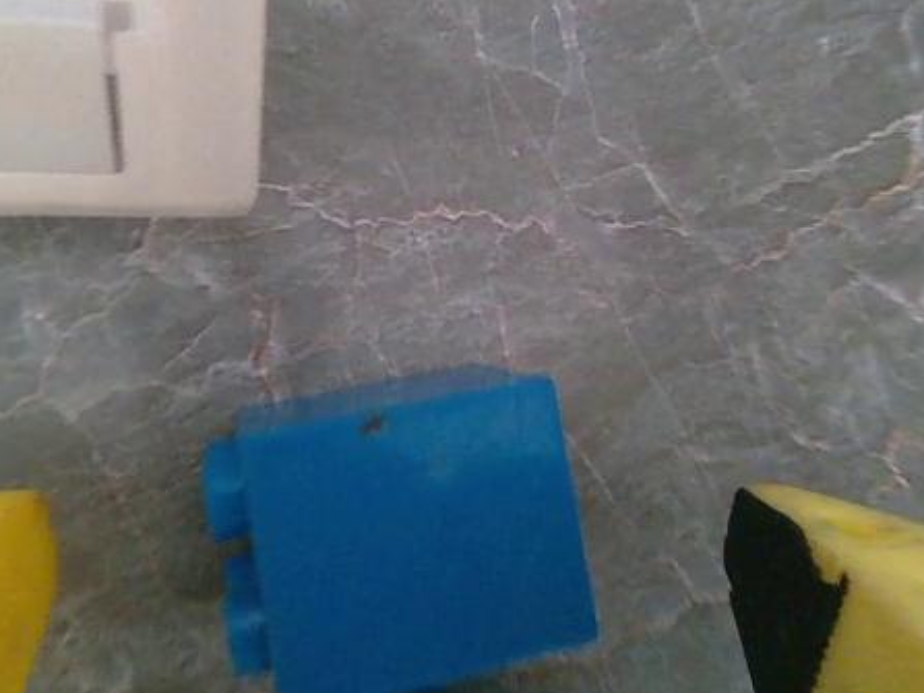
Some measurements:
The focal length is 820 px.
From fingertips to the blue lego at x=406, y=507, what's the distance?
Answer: 0.004 metres
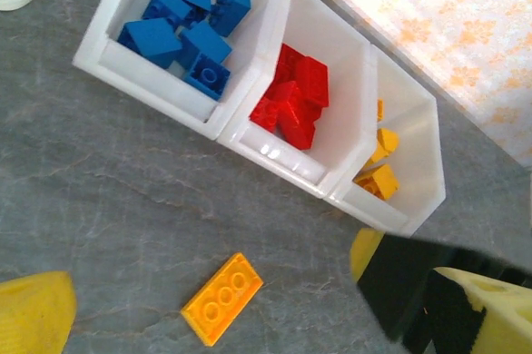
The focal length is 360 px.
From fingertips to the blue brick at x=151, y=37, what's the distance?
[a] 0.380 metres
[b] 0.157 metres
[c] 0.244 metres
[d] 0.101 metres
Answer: c
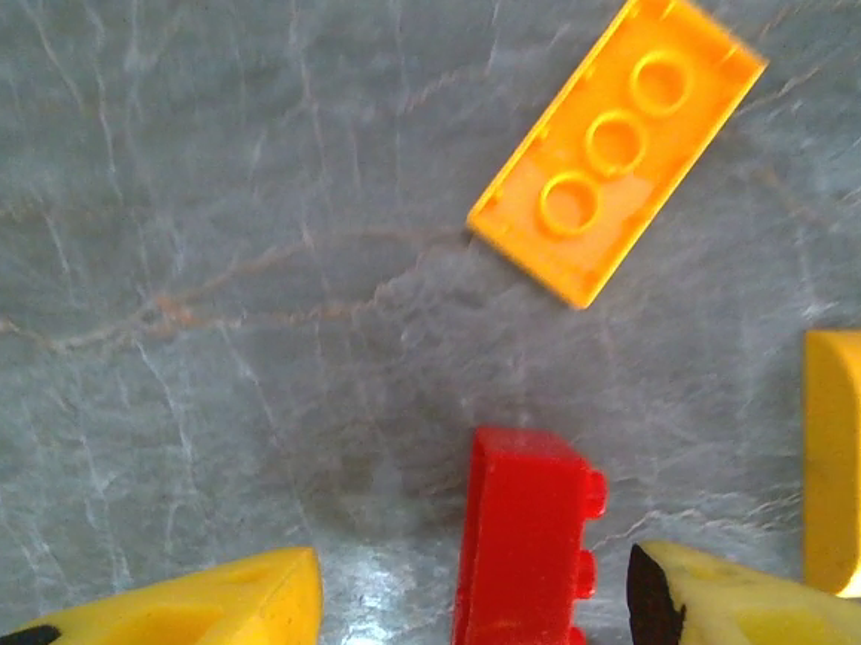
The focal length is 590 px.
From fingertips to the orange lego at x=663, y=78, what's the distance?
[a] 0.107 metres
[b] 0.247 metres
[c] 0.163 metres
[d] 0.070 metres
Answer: a
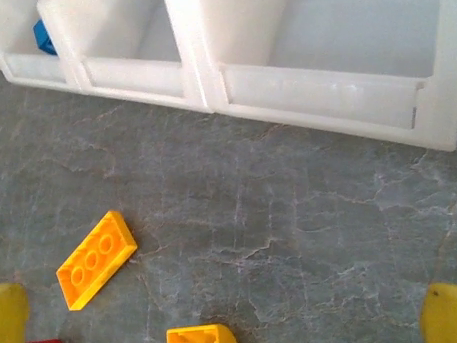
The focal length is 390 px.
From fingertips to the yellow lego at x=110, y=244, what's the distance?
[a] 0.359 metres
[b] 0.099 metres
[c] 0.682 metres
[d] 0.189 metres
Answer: d
